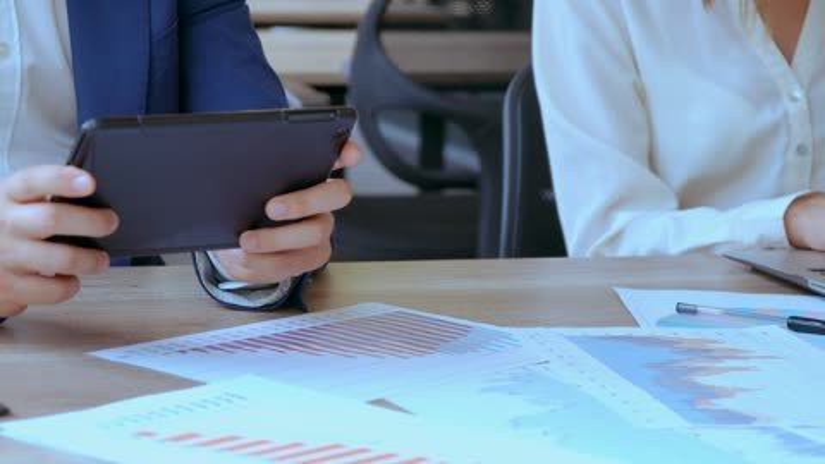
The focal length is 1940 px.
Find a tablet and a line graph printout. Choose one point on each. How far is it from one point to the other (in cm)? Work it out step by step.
Tablet: pixel (201, 172), depth ~ 135.5 cm
Line graph printout: pixel (336, 349), depth ~ 138.1 cm
Gap in the image plane ~ 15.6 cm
Depth gap = 138.1 - 135.5 = 2.6 cm
Distance = sqrt(gap in the image plane**2 + depth gap**2) = sqrt(15.6**2 + 2.6**2) = 15.8 cm
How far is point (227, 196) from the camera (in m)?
1.39
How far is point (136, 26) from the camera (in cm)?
167.5
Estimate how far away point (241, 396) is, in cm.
127.0
